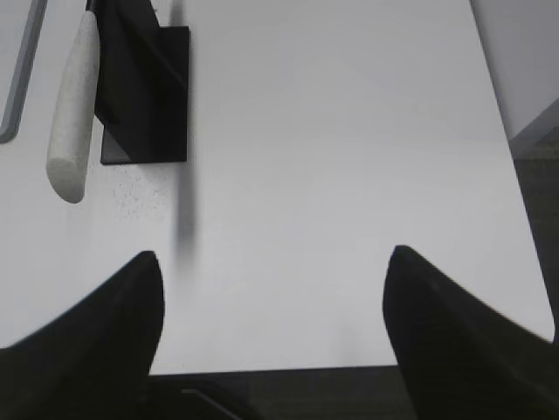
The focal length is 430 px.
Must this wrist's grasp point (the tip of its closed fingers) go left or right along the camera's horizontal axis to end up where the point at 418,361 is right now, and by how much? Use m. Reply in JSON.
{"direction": "right", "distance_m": 0.033}

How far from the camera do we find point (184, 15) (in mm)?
464

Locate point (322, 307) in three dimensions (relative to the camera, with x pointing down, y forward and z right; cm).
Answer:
(9.5, 35.9, 3.5)

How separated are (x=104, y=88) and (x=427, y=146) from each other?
283 millimetres

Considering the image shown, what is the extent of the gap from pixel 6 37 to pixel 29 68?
46mm

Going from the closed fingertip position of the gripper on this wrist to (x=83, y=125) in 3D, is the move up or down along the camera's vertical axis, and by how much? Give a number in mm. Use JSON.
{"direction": "up", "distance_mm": 66}

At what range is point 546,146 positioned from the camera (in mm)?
1149

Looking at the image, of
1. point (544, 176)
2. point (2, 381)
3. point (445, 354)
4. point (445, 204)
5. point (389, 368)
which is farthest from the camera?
point (544, 176)

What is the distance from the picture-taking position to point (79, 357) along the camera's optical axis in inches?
2.82

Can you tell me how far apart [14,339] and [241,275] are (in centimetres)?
19.0

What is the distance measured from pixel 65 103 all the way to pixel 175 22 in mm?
245

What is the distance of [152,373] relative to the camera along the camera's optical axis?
13.50 inches

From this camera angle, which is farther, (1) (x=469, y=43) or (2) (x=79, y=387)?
(1) (x=469, y=43)

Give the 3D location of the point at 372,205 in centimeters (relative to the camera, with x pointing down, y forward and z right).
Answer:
(1.0, 38.7, 8.2)

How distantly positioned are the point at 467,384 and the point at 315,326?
0.289m

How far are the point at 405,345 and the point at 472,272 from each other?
294 mm

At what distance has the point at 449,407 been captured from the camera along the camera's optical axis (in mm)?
83

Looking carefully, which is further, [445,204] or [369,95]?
[369,95]

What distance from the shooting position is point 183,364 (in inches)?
13.57

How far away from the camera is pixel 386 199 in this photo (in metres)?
0.389

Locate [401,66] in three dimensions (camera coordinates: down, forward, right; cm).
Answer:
(-12.8, 43.6, 12.2)

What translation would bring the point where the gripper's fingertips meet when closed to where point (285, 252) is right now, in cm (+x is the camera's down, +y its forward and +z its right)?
(2.6, 25.3, 0.5)

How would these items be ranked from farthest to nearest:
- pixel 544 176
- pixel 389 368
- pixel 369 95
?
1. pixel 544 176
2. pixel 369 95
3. pixel 389 368

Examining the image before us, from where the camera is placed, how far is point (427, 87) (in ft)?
1.402

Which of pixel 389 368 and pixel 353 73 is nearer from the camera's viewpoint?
pixel 389 368

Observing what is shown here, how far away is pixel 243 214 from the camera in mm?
385

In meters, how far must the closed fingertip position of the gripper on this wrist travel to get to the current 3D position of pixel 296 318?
0.248
